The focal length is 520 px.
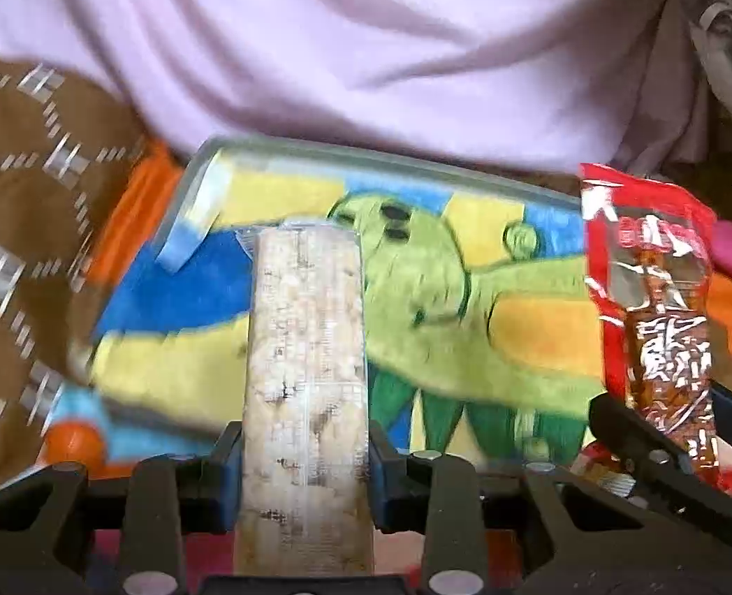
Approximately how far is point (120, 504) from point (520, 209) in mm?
410

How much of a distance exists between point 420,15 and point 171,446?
39.6 cm

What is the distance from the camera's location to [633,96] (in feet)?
1.649

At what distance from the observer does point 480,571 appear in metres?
0.063

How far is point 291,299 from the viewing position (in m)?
0.150

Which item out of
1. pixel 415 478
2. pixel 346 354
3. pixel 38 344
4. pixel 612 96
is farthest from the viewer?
pixel 612 96

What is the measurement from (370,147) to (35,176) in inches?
10.87

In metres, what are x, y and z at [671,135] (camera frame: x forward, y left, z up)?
(0.489, -0.343, 0.177)

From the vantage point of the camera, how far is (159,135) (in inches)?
16.03

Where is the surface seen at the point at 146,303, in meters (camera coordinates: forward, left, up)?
(0.290, 0.129, -0.003)

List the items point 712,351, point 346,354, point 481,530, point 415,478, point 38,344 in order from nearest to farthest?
point 481,530 → point 415,478 → point 346,354 → point 38,344 → point 712,351

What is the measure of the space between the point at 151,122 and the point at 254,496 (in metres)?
0.374

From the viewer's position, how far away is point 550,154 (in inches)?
18.80

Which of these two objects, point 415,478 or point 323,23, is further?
point 323,23

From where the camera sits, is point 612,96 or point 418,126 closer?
point 418,126

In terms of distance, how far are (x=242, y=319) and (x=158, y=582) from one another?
27.3 centimetres

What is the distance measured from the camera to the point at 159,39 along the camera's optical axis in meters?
0.382

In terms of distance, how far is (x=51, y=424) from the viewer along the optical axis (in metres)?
0.234

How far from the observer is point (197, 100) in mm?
413

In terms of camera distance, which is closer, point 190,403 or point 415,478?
point 415,478

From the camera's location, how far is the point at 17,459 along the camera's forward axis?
0.744 ft

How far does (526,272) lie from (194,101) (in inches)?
12.24

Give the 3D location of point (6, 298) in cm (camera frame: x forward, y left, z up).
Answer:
(24.0, 19.7, 0.0)
